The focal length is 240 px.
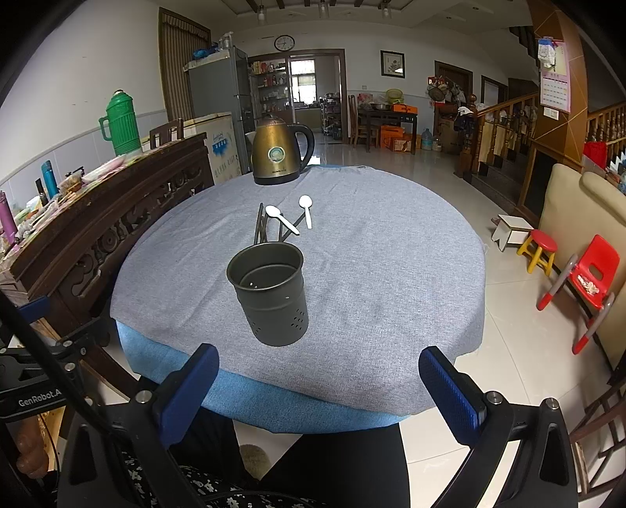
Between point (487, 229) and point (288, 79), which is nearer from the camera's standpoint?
point (487, 229)

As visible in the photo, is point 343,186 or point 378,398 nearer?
point 378,398

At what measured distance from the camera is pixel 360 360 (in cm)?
26.5

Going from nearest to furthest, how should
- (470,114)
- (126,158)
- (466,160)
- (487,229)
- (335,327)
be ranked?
(335,327)
(126,158)
(487,229)
(470,114)
(466,160)

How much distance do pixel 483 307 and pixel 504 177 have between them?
2949 mm

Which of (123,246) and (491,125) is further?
(491,125)

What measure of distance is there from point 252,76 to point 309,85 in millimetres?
1431

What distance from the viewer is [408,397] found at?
0.779 feet

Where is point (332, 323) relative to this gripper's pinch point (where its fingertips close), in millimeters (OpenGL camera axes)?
(22, -27, -180)

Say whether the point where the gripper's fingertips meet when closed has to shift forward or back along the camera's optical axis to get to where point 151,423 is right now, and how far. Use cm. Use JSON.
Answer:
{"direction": "back", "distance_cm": 7.8}

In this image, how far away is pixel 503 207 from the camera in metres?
1.96

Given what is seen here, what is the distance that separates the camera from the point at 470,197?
7.098ft

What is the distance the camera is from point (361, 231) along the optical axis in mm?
480

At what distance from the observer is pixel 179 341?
11.50 inches

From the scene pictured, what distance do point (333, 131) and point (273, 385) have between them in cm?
531.3

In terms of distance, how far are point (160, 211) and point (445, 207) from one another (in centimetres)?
87.8

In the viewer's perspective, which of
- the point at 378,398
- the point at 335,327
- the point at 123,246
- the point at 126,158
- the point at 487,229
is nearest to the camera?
the point at 378,398

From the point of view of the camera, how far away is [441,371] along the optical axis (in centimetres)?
8.2

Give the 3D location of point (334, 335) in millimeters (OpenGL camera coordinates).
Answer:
(24, -76, -295)

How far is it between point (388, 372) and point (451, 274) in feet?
0.73

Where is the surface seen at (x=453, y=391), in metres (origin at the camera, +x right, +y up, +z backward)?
(0.051, -0.043, -0.071)

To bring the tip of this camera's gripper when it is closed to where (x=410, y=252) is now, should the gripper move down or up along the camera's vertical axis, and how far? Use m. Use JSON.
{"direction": "up", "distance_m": 0.078}

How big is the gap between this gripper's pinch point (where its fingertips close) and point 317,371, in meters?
0.15

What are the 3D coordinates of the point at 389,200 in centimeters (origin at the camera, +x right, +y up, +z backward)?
(19.6, 20.0, -59.6)

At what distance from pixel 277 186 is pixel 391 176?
0.40 meters

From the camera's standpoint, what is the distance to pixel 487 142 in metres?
2.21

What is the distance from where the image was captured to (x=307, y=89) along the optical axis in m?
3.85
